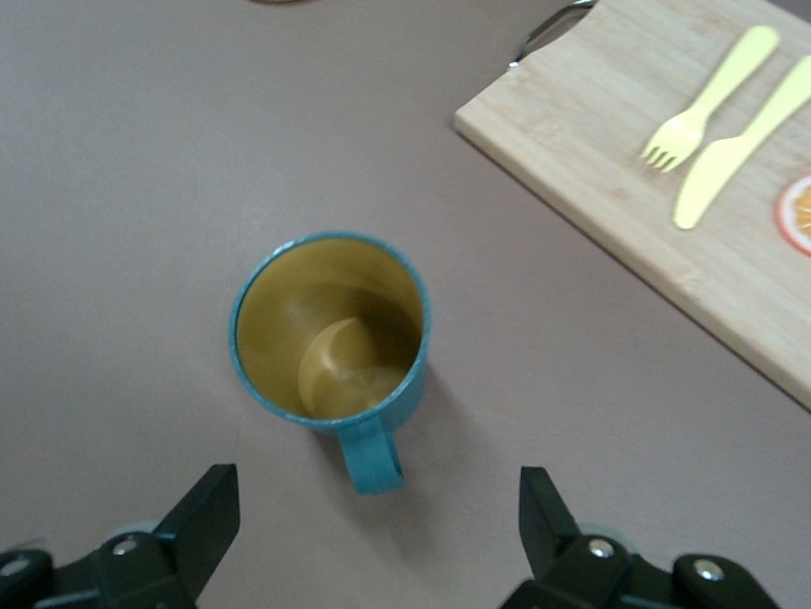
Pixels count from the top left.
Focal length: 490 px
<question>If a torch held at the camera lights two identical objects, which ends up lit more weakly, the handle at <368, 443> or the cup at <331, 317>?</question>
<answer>The cup</answer>
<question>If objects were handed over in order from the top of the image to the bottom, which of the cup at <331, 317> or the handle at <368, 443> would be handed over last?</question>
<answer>The handle</answer>
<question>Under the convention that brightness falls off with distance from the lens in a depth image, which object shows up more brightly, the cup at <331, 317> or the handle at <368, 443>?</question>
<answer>The handle</answer>
